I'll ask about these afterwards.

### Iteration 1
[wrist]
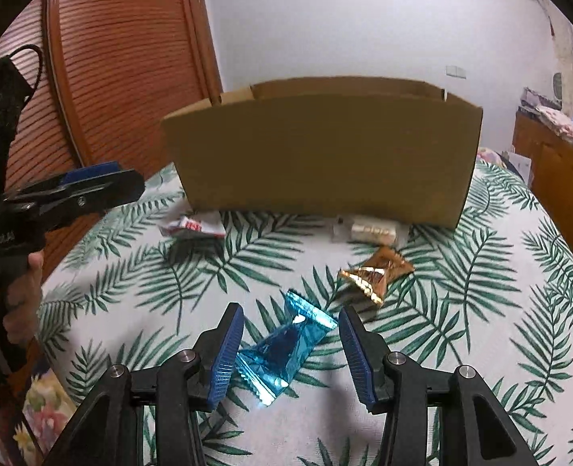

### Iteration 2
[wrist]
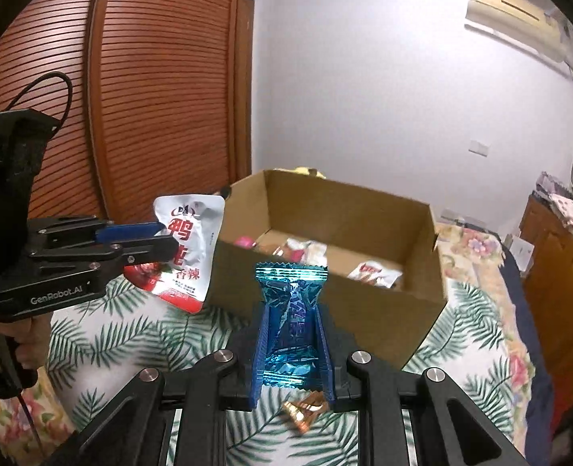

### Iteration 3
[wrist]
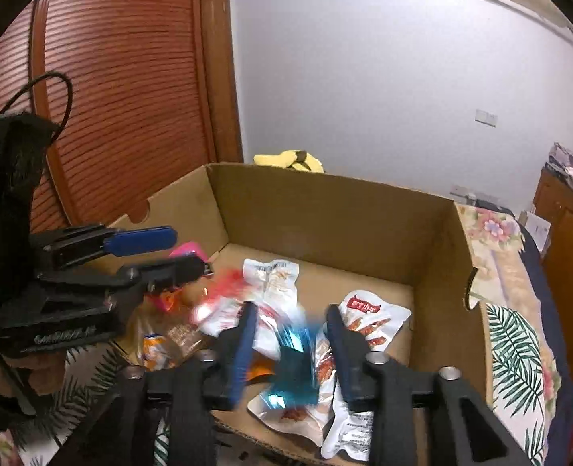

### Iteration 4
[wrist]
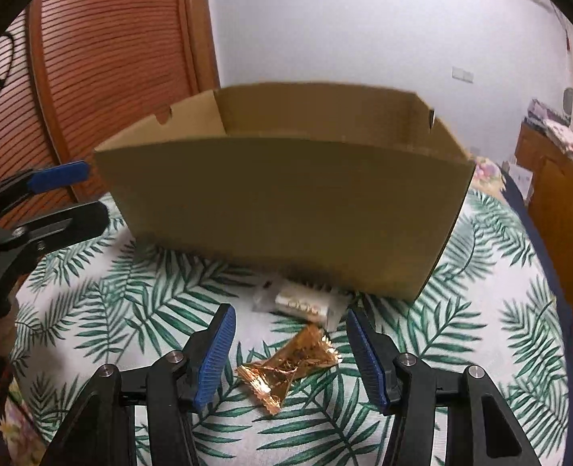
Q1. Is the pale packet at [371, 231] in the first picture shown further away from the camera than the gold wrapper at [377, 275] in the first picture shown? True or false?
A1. true

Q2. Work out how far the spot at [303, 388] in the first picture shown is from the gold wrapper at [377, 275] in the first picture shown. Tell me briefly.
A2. Somewhere around 8.8 centimetres.

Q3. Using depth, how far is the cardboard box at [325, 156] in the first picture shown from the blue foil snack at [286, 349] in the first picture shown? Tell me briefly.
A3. Looks like 15.4 centimetres.

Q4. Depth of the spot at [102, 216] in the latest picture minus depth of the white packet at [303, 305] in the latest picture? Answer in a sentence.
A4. My estimate is -7.4 centimetres.

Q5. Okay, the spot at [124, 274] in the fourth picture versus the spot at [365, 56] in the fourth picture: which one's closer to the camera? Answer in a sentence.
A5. The spot at [124, 274] in the fourth picture is nearer.

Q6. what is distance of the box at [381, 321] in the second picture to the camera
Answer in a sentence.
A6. That's 20.7 centimetres.

